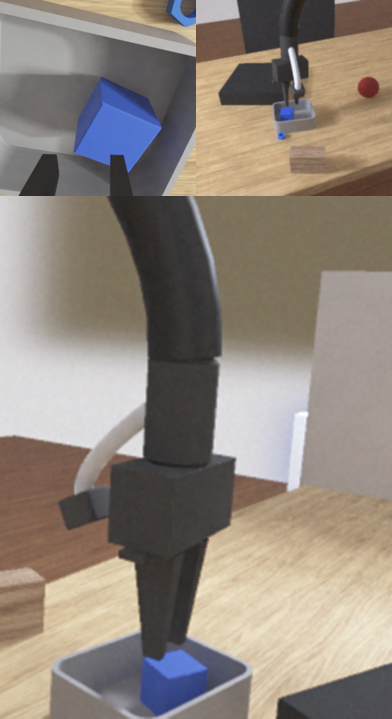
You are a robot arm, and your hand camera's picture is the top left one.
- the block located at [115, 124] side relative to gripper (left/right): right
- the tray located at [55, 83] forward separation from fingertips along the approach axis (centimetres): 4.9
- L/R of the tray located at [55, 83] w.r.t. gripper: left
